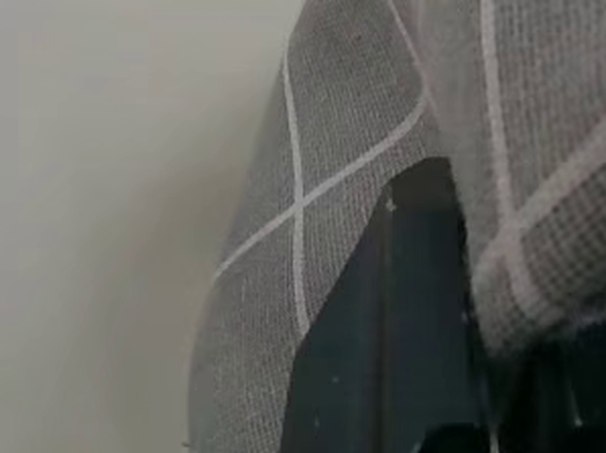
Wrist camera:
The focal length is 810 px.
[request] Is the point at (515, 33) further back in the scene than the point at (419, 94)?
[reply] No.
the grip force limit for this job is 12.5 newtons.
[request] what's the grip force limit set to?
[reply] it's set to 12.5 newtons.
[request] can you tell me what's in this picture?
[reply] a close-up of grey woven fabric with pale crossing lines, next to a dark angular part and a plain pale surface.
[request] Say which is more distant from the camera: the point at (377, 169) or the point at (552, 35).
[reply] The point at (377, 169).
[request] Guess how far the spot at (572, 31) is from the lens.
[reply] Approx. 6.1 cm.
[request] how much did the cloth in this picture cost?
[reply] i can't tell what it cost from a photo.
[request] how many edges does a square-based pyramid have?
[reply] eight edges
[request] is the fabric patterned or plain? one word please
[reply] patterned
